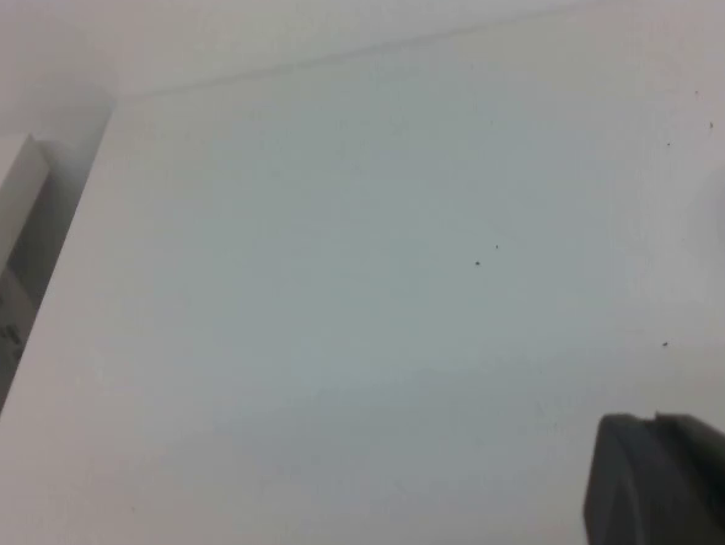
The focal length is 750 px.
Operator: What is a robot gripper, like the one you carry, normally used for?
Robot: Grasping and holding objects
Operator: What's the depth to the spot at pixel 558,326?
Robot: 34 cm
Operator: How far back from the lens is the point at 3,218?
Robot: 56 cm
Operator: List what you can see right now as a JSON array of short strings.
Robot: ["broad pale surface", "small dark specks", "pale area beyond the far edge", "whitish object at the left edge", "dark shape in the bottom right corner"]
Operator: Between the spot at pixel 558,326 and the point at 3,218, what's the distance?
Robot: 42 cm
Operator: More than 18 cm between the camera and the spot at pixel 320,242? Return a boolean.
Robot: true
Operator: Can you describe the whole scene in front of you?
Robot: I see a broad, plain, pale surface with a few small dark specks scattered on it, mostly towards the right. Beyond its far edge is another pale area, and part of a whitish object shows at the left edge. A dark shape, probably part of my gripper, pokes in at the bottom right corner.
